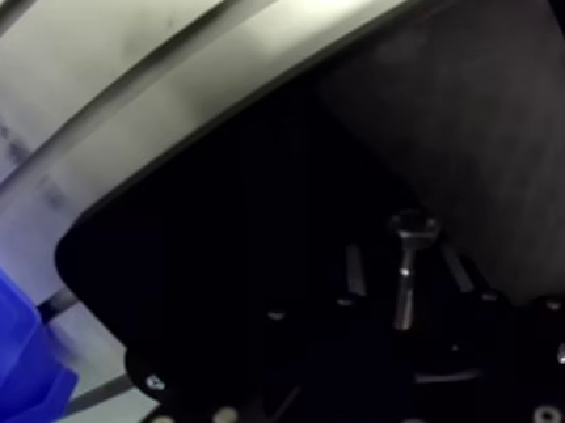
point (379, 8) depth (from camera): 0.144 metres.
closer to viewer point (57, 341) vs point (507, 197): Point (507, 197).
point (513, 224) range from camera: 0.169 metres.
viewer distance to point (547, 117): 0.151 metres.
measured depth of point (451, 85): 0.149 metres.
